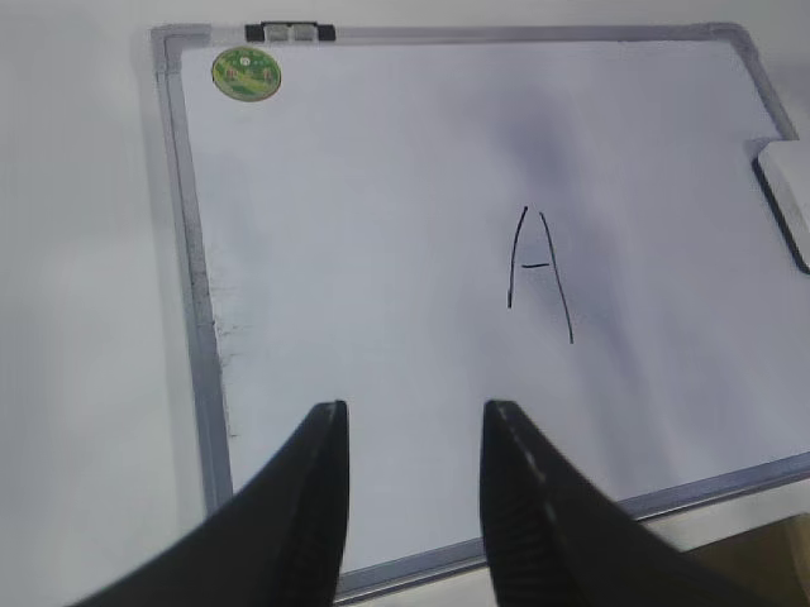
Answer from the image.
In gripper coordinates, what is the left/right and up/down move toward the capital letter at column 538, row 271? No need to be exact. right by 10 centimeters, down by 10 centimeters
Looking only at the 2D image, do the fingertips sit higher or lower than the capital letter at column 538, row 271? lower
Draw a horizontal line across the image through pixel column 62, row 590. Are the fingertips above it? yes
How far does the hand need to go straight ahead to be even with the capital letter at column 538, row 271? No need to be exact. 38 centimeters
